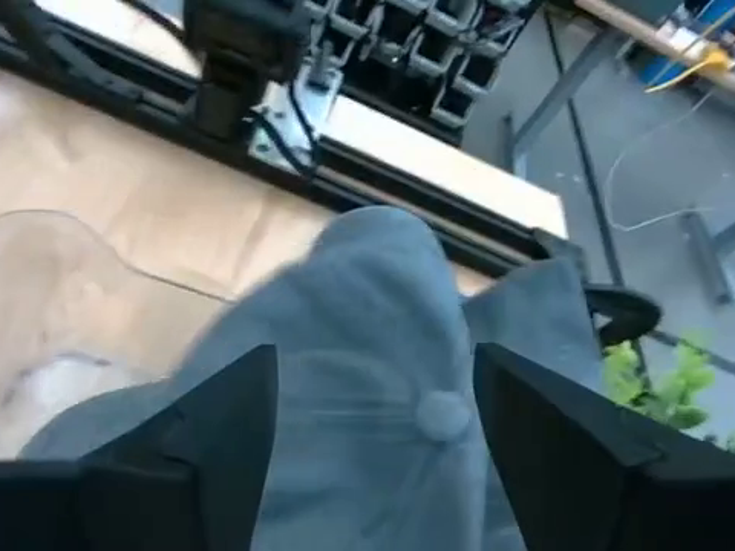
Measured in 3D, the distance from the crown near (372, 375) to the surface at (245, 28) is 11 inches.
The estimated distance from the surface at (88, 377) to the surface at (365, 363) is 7 inches.
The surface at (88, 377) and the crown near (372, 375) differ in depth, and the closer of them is the crown near (372, 375).
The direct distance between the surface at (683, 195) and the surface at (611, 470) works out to 137 inches.
